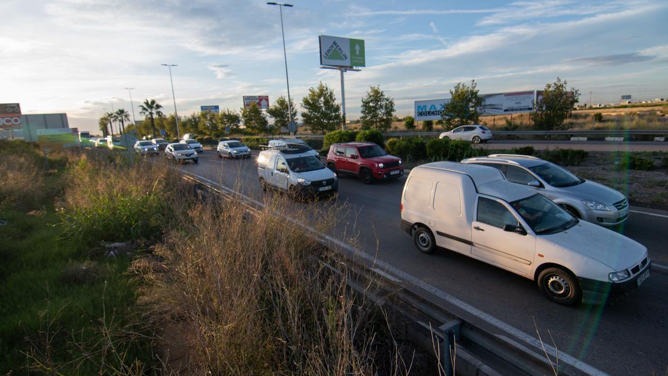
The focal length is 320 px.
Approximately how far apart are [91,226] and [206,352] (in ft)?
21.0

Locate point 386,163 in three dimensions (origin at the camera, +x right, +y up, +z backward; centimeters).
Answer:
(212, 99, -1319)

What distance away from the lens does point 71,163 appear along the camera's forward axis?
1952 centimetres

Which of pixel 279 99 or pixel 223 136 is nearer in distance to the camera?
pixel 279 99

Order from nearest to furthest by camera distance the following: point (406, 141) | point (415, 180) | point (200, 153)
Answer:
point (415, 180) → point (406, 141) → point (200, 153)

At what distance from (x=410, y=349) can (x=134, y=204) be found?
291 inches

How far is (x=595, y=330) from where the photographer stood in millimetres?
4064

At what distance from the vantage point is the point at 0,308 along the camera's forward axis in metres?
4.79

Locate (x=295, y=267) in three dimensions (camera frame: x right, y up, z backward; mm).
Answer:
(-494, -1018, -4170)

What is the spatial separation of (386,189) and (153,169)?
8.56 meters

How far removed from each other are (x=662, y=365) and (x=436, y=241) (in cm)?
331

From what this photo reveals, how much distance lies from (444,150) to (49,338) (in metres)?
15.5

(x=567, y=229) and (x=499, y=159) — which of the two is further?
(x=499, y=159)

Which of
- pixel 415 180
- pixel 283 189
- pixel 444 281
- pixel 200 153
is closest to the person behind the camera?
pixel 444 281

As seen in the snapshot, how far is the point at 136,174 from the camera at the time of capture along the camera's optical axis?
10.5 metres

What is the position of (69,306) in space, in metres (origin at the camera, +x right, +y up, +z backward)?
(-3.80, -1.70, -4.66)

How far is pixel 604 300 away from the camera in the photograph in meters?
4.18

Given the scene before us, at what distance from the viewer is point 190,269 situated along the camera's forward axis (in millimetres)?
3971

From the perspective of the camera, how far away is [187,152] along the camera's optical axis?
25.3 m

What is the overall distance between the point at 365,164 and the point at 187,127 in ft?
213

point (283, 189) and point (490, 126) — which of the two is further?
point (490, 126)

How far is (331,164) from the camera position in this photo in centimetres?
1561

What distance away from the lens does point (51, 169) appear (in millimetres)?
20712
